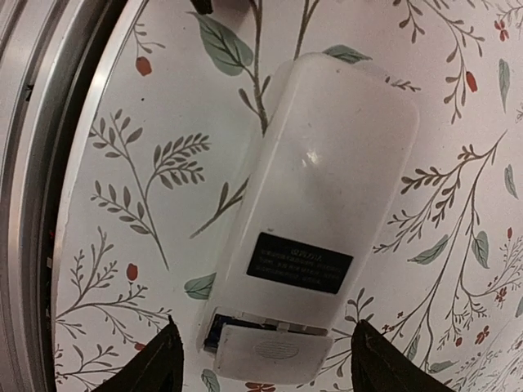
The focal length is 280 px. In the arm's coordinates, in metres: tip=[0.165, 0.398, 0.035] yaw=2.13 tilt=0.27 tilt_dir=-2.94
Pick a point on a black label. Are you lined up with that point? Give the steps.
Black label: at (282, 260)
Going straight down, the gripper lands at: (264, 322)
Error right in the image: about 0.008 m
Error up in the image: about 0.027 m
Image right, in the arm's axes = (cos(yaw), sin(yaw)) = (cos(2.13), sin(2.13)) = (-0.531, 0.848)
Image up, in the arm's axes = (-sin(yaw), cos(yaw)) = (-0.848, -0.531)
Move = error right * image right + error up * image up = 0.008 * (-0.531, 0.848) + 0.027 * (-0.848, -0.531) = (-0.027, -0.008) m
Goal = tip + move = (0.165, 0.398) + (-0.027, -0.008) = (0.138, 0.390) m
Distance to move = sqrt((-0.027)^2 + (-0.008)^2) = 0.028 m
Lined up (within 0.02 m)? 0.028 >= 0.02, so no
